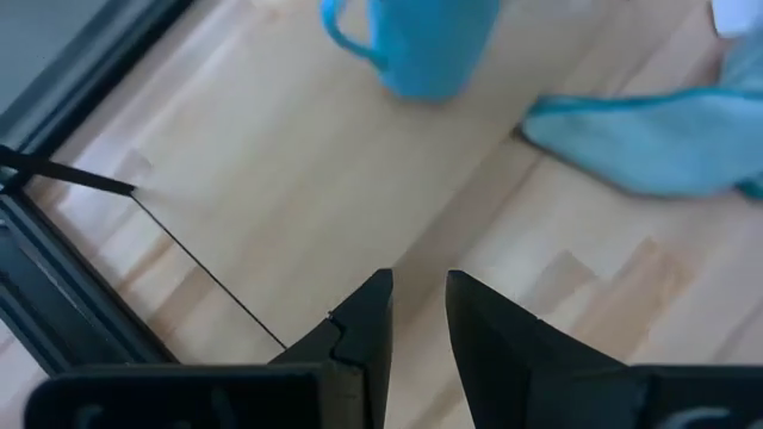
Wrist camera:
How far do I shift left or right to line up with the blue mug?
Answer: right by 1.5 cm
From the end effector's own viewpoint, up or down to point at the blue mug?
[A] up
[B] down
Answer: A
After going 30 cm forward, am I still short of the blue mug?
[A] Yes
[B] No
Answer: B
